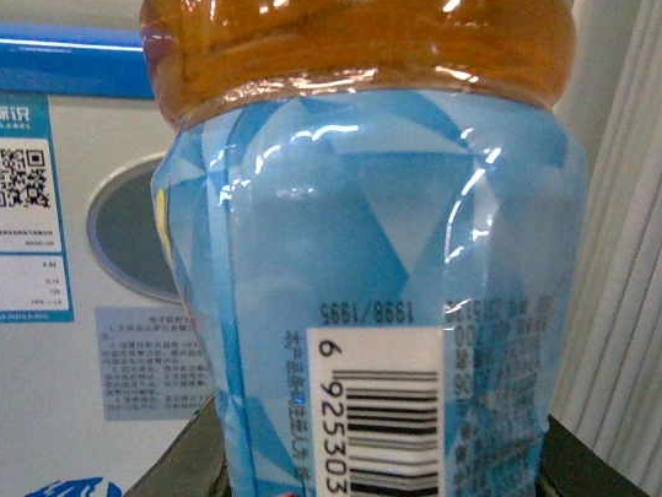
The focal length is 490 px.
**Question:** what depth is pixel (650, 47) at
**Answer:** Roughly 55.9 cm.

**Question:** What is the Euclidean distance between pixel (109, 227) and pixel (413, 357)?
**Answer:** Roughly 22.3 cm.

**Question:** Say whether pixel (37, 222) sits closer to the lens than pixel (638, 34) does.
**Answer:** Yes.

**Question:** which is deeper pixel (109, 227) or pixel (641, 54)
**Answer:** Pixel (641, 54).

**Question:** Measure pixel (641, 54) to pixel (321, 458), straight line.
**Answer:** Roughly 67.1 cm.

